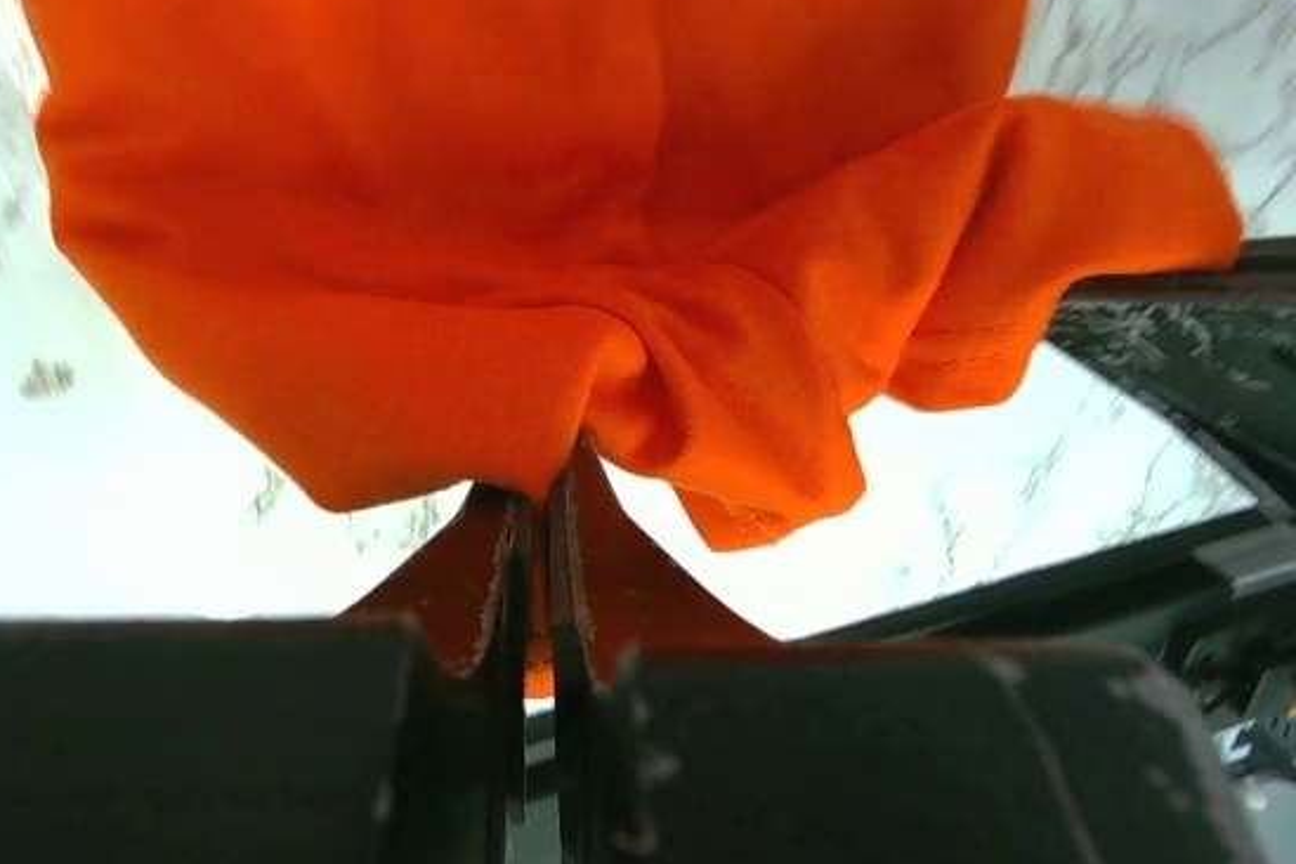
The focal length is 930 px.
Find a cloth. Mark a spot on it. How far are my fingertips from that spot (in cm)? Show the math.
Where the fingertips would meet: at (543, 459), depth ≈ 14.9 cm
Cloth: at (567, 175), depth ≈ 18.9 cm
Ahead = object depth − fingertip depth = 18.9 − 14.9 = 4.0 cm
Right of the fingertips ≈ 0.4 cm
Down from the fingertips ≈ -5.3 cm
Total distance = √(ahead² + right² + down²) = √(4.0² + 0.4² + (-5.3)²) = 6.7 cm
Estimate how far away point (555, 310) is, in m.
0.143
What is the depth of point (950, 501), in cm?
28.8
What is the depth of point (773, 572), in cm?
27.9
